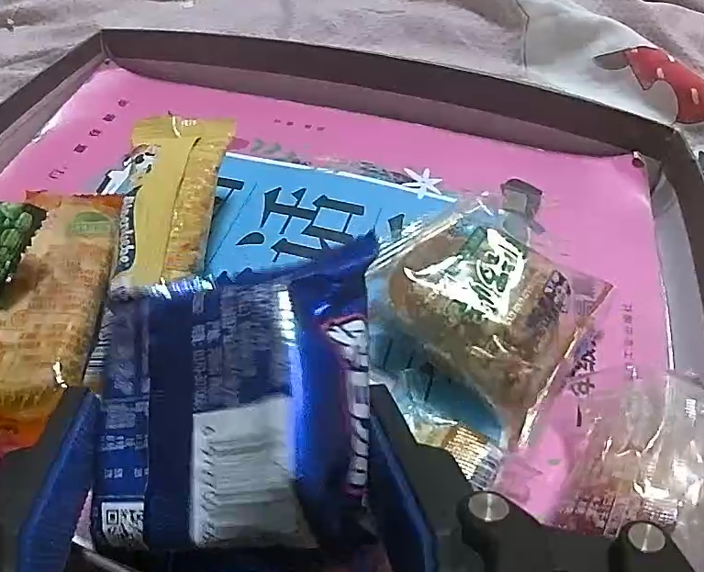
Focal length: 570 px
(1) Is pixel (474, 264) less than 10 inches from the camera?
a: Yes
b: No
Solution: a
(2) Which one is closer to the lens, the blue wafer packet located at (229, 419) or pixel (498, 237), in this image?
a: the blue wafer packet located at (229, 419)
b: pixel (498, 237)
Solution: a
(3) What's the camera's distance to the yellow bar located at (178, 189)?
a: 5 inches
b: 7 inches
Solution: b
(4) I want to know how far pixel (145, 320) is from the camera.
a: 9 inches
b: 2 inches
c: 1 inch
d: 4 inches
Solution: d
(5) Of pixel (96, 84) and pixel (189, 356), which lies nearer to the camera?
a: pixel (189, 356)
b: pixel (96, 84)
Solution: a
